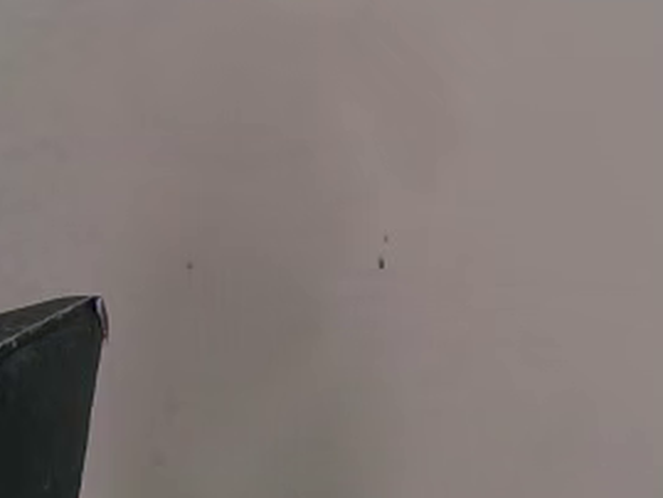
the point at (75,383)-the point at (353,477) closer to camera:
point at (75,383)
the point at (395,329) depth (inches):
7.8
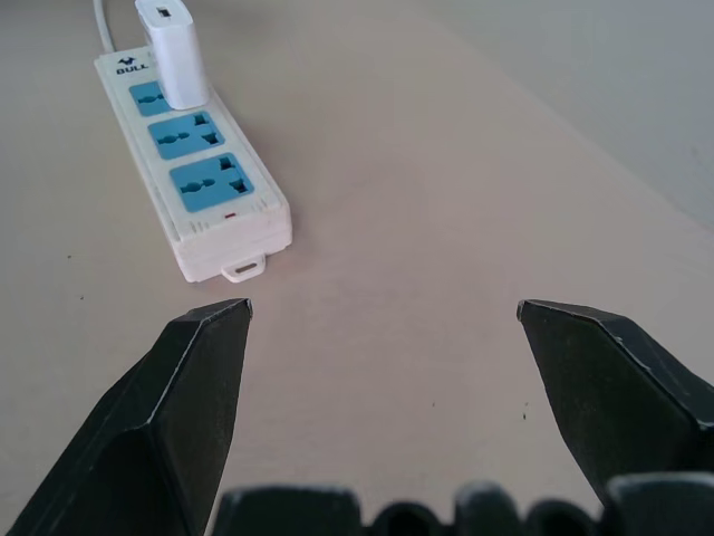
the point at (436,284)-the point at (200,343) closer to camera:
point at (200,343)
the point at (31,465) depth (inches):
6.7
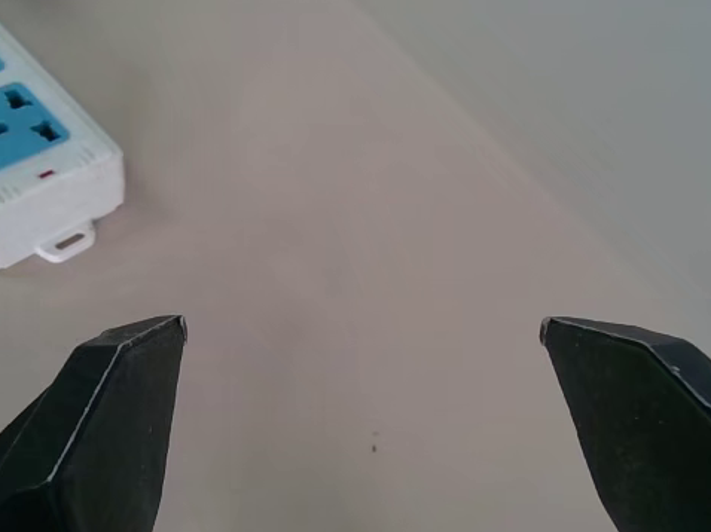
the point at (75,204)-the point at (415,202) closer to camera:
point at (75,204)
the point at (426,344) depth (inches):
10.1
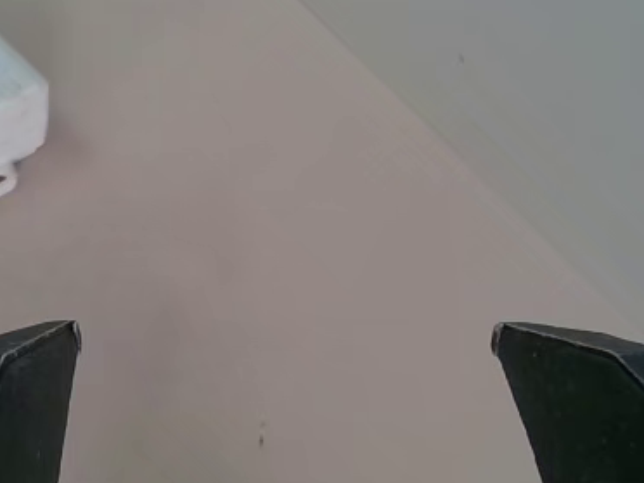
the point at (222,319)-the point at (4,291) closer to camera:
point at (4,291)
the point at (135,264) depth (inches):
9.5
